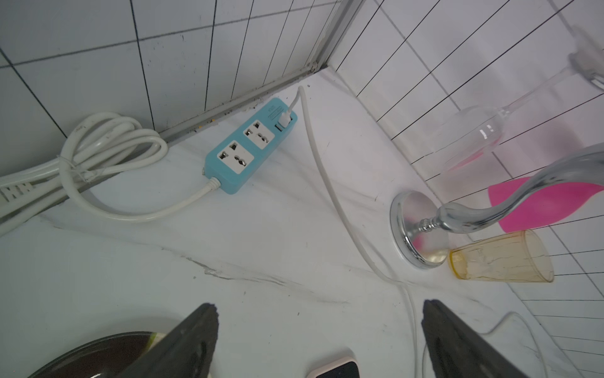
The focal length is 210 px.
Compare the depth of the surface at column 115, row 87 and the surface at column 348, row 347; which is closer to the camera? the surface at column 115, row 87
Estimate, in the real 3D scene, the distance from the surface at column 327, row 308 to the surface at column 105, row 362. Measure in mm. about 227 mm
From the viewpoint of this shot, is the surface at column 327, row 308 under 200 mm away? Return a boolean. false
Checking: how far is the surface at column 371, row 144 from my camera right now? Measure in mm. about 485 mm
